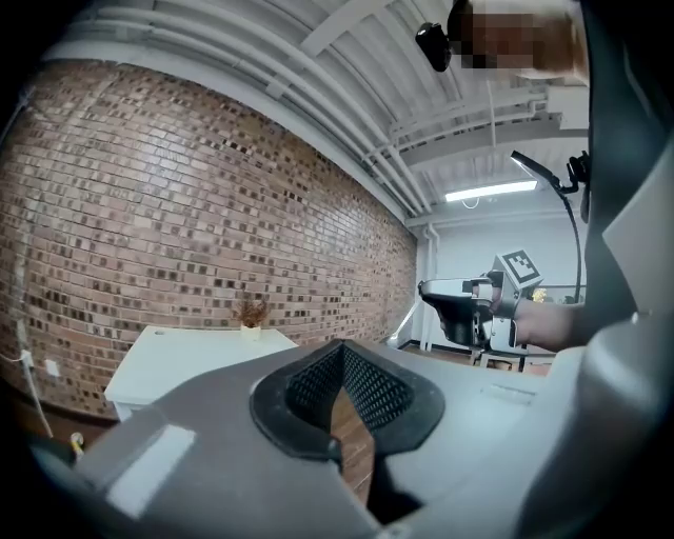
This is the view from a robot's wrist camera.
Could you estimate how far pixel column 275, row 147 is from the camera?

103.9 cm

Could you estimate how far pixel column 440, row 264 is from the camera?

275.9 cm

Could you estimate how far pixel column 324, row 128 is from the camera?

139.7 cm

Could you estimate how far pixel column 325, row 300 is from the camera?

140.6 cm

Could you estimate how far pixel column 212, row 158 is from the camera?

72.4 cm

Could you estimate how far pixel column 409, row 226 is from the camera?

286.1 cm

